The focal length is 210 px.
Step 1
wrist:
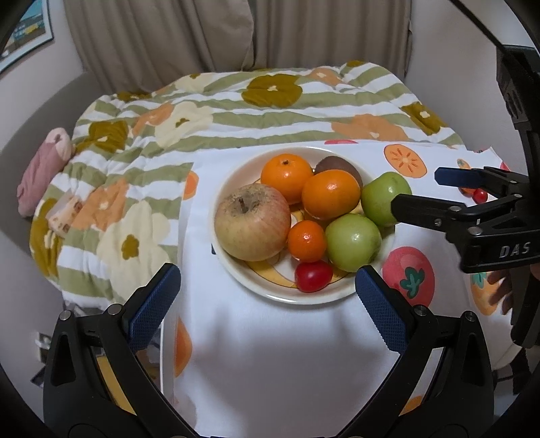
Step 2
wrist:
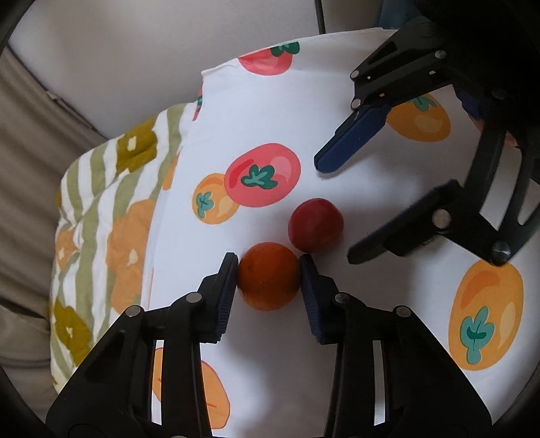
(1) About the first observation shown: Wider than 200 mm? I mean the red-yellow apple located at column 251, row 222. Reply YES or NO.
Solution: NO
